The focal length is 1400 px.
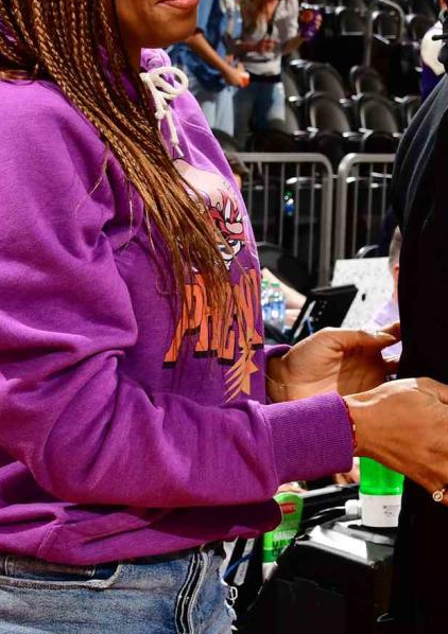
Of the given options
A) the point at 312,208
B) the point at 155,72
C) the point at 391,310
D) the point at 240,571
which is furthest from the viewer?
the point at 312,208

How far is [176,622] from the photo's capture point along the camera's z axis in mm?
1479

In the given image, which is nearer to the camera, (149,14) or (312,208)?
(149,14)

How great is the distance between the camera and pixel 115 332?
1376 millimetres

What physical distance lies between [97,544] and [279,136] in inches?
221

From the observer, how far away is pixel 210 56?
6950mm

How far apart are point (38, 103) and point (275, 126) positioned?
654cm

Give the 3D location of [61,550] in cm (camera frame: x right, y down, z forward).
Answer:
(-16, 23, 139)

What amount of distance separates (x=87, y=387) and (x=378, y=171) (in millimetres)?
5944

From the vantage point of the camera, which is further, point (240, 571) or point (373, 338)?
point (240, 571)

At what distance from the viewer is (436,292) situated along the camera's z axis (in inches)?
58.3

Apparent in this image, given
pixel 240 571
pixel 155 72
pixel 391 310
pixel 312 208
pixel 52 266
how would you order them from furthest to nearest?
pixel 312 208 > pixel 391 310 > pixel 240 571 > pixel 155 72 > pixel 52 266

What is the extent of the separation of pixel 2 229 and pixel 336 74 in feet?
25.8

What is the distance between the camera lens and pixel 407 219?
1537 millimetres

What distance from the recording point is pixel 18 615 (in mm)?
1413

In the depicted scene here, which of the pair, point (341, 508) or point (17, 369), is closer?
point (17, 369)

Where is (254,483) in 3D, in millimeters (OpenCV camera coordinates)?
(31, 172, 1433)

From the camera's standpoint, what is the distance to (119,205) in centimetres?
143

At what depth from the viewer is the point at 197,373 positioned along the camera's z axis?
1486mm

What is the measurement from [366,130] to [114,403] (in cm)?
675

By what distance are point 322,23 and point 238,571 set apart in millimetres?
9582

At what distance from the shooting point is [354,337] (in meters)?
1.74

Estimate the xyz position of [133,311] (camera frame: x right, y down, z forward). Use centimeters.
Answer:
(-9, -1, 142)
